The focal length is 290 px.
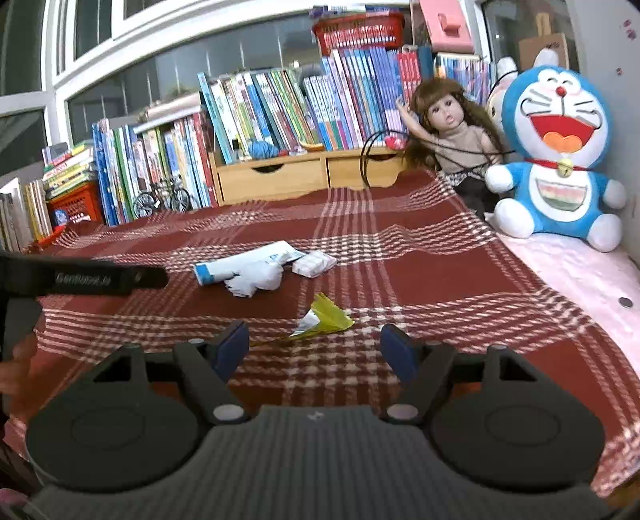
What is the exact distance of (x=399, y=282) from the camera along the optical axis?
0.27 meters

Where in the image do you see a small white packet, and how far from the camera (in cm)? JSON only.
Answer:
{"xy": [314, 263], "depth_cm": 30.2}

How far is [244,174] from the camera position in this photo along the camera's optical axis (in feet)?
2.12

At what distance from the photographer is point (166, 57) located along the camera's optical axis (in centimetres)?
76.9

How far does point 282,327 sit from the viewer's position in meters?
0.23

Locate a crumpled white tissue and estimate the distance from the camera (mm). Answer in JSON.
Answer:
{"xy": [251, 280], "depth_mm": 283}

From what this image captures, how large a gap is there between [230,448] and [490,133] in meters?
0.58

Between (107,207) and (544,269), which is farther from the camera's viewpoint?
(107,207)

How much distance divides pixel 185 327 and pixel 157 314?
4.9 cm

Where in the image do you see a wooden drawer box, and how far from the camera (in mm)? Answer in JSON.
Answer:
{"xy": [296, 173], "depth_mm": 638}

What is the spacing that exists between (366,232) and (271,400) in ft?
0.88

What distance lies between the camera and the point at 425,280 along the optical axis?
10.43 inches

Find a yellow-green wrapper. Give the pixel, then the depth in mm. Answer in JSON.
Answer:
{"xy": [322, 317], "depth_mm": 222}

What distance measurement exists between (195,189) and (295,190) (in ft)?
0.86

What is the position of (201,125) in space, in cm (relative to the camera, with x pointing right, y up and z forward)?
(-26.4, 29.8, 61.4)

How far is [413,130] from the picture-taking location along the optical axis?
50.6 cm

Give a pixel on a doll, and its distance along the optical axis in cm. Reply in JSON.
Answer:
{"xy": [447, 132], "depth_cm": 47.4}

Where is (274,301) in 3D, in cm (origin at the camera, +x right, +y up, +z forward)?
(-3.7, -4.3, 26.8)

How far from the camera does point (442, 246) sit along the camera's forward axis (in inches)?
12.60

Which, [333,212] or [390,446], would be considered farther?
[333,212]

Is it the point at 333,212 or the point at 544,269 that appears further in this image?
the point at 333,212

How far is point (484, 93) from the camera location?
1.590 ft

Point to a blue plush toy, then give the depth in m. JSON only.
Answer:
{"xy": [560, 156], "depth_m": 0.269}
